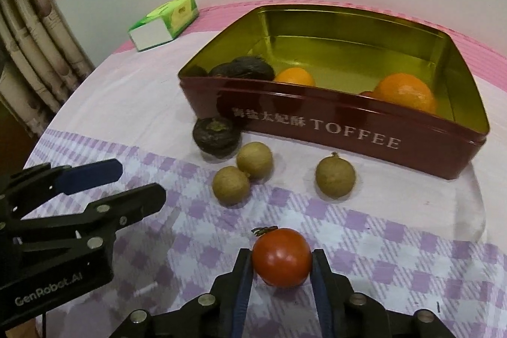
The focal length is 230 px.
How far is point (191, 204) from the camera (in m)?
0.16
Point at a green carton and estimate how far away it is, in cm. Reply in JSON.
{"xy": [166, 22], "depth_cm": 28.7}
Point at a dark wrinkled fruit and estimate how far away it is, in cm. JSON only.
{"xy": [217, 135], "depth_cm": 15.4}
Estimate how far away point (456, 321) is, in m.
0.09
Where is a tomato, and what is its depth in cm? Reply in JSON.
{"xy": [282, 256], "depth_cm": 10.7}
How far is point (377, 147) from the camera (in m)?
0.14
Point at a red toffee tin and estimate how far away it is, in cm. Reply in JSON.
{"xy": [357, 137], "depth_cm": 14.3}
